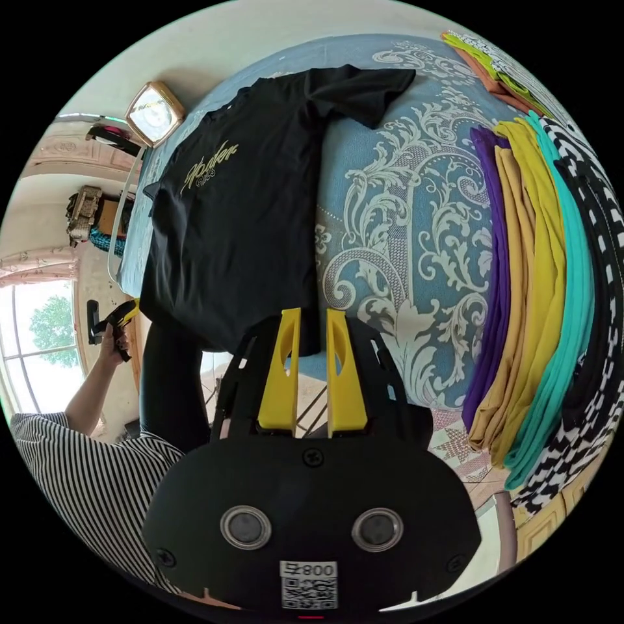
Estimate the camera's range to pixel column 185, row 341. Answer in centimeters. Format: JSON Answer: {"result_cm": 54.7}
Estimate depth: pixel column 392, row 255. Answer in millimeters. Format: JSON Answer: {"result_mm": 243}
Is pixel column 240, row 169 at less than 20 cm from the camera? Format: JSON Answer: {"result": false}
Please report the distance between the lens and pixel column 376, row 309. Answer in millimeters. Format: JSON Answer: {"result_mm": 256}
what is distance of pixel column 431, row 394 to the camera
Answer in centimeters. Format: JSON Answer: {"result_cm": 22.7}
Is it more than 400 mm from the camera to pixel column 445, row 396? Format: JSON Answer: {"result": false}
